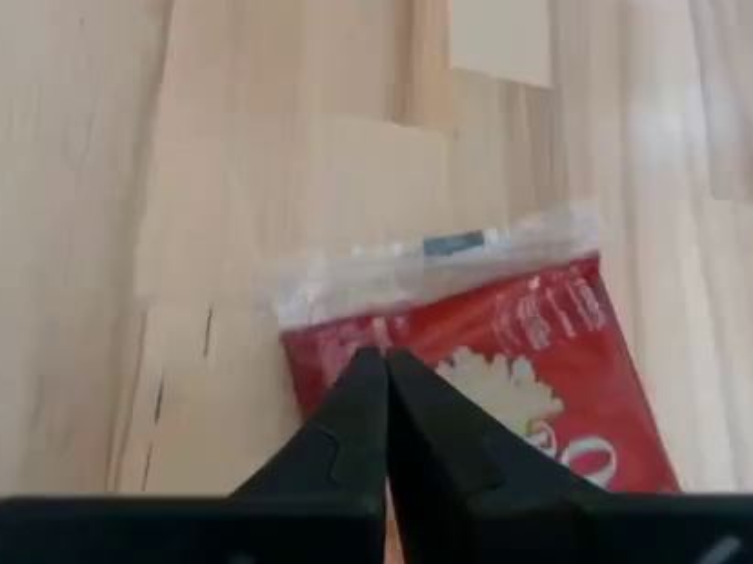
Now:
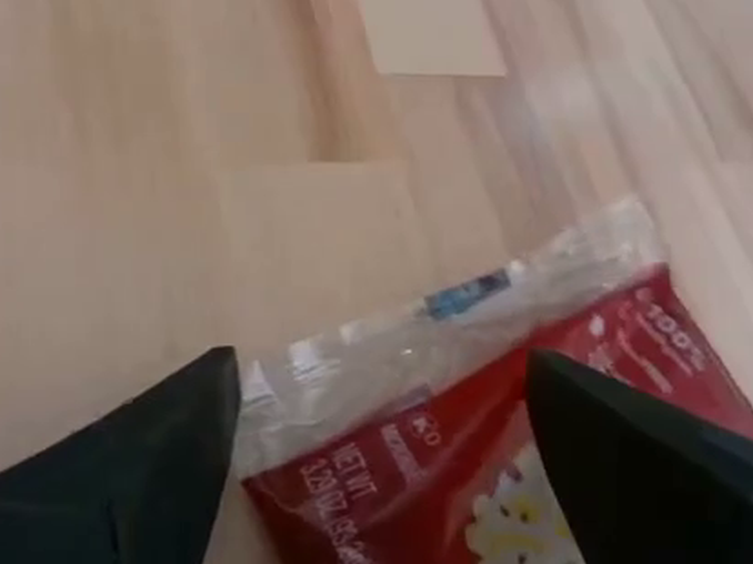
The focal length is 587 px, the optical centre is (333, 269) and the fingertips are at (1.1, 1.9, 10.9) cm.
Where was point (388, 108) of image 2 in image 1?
[448, 93]
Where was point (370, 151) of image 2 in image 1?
[426, 123]
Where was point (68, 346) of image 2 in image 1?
[196, 217]
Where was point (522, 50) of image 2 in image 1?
[571, 73]
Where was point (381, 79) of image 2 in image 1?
[450, 71]
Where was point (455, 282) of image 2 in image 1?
[449, 232]
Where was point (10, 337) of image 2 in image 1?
[164, 204]
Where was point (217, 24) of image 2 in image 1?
[341, 11]
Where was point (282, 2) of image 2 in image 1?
[393, 2]
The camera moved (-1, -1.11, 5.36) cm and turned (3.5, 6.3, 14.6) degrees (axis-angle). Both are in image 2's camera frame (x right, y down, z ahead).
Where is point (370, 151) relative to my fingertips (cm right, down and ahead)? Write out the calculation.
Same point in image 1: (426, 123)
Lens distortion: small
Corrected for the turn = (426, 123) rotated by (-3.5, -6.3, -14.6) degrees = (326, 151)
Disparity in x = 326 − 370 = -44 px
Pixels from centre = 326 − 333 = -7 px
Depth = (focal length × move right − pixels from centre × move ahead) ÷ disparity = (587 × (-1) − (-7) × 5.36) ÷ (-44) = (-587 − (-37.52)) ÷ (-44) = -549.48 ÷ (-44) = 12.5 cm
Right of the camera = (x − centre x) × depth ÷ focal length = (370 − 333) × 12.5 ÷ 587 = 0.8 cm
Down from the camera = (y − centre y) × depth ÷ focal length = (151 − 269) × 12.5 ÷ 587 = -2.5 cm
Offset = (right, down, depth) − fingertips = (0.8, -2.5, 12.5) − (1.1, 1.9, 10.9) = (-0.3, -4.4, 1.6) cm
Between the fingers? no
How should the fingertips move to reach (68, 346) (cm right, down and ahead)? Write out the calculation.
Same point in image 1: (196, 217)
Lens distortion: small
Corrected for the turn = (196, 217) rotated by (-3.5, -6.3, -14.6) degrees = (122, 297)
Disparity in x = 122 − 68 = 54 px
Pixels from centre = 122 − 333 = -211 px
Depth = (focal length × move right − pixels from centre × move ahead) ÷ disparity = (587 × (-1) − (-211) × 5.36) ÷ 54 = (-587 − (-1130.96)) ÷ 54 = 543.96 ÷ 54 = 10.1 cm
Right of the camera = (x − centre x) × depth ÷ focal length = (68 − 333) × 10.1 ÷ 587 = -4.6 cm
Down from the camera = (y − centre y) × depth ÷ focal length = (346 − 269) × 10.1 ÷ 587 = 1.3 cm
Offset = (right, down, depth) − fingertips = (-4.6, 1.3, 10.1) − (1.1, 1.9, 10.9) = (-5.7, -0.6, -0.8) cm
Between the fingers? no
